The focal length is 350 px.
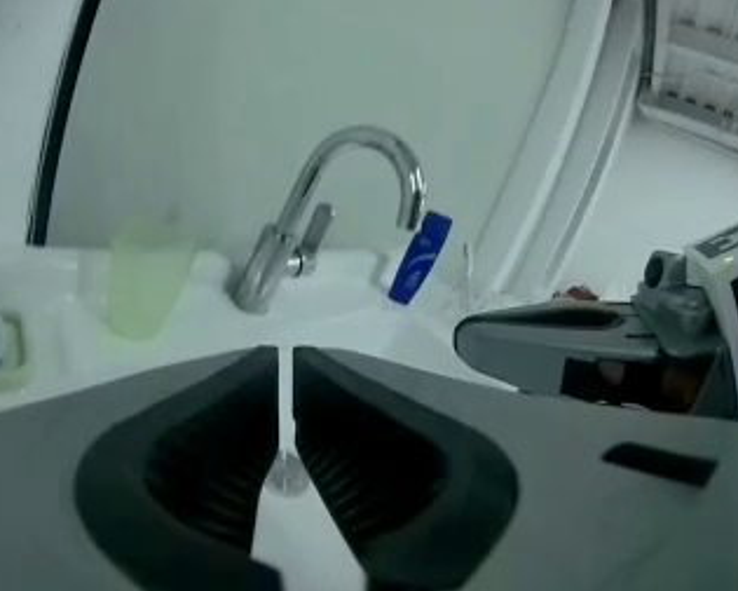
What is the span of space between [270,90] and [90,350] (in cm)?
44.4

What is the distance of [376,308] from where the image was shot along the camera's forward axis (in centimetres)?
63.0

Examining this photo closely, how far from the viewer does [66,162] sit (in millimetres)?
319

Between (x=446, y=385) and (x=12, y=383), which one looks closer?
(x=446, y=385)

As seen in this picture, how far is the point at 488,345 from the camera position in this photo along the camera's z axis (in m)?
0.190

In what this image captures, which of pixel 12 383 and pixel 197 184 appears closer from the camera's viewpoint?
pixel 12 383

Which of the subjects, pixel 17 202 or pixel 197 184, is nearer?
pixel 17 202

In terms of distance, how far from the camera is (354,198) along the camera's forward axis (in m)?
0.766

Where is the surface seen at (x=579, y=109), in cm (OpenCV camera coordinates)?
(97.9, -73.9, 137.0)

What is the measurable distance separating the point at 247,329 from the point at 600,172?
2861mm

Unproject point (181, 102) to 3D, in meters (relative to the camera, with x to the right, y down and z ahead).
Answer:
(-0.251, -0.254, 0.382)

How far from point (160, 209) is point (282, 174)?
22.7 cm

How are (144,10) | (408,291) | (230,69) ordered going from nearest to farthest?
1. (144,10)
2. (230,69)
3. (408,291)

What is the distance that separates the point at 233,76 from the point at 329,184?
0.305 m

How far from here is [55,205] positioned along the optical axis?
1.110 ft

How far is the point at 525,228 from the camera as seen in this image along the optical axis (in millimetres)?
1498

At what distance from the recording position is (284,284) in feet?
1.713

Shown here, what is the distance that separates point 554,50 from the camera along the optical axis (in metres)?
1.241

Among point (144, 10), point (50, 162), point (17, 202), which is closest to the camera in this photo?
point (17, 202)

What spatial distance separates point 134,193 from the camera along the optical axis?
41.2cm

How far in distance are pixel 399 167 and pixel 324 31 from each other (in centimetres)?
36.0

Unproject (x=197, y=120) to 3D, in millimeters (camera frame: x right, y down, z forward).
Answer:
(-240, -240, 416)

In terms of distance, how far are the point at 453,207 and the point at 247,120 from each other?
0.858m
